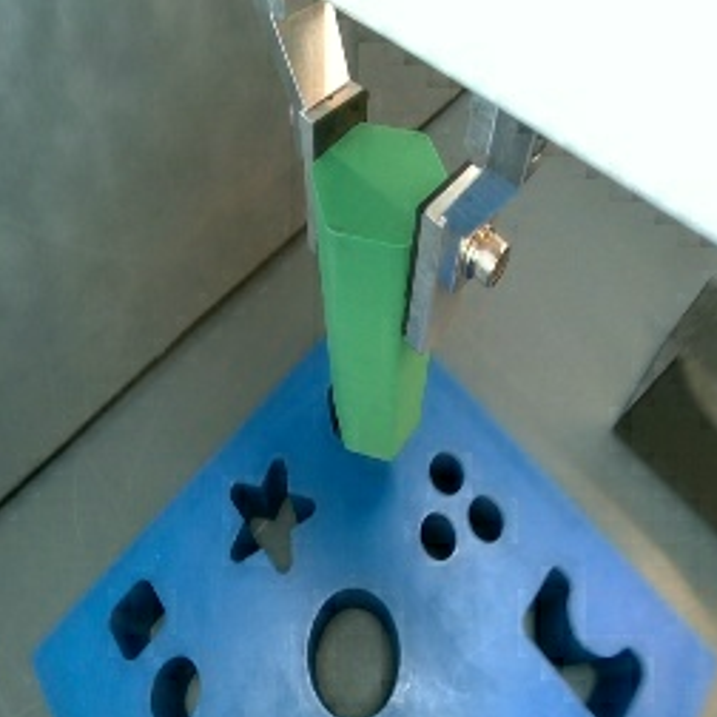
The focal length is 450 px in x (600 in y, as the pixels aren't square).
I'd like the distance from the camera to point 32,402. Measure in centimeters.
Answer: 28.1
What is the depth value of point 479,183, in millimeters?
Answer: 111
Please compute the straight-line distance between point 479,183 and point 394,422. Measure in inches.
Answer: 3.5
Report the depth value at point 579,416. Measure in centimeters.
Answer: 31.2
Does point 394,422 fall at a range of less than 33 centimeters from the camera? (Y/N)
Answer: Y
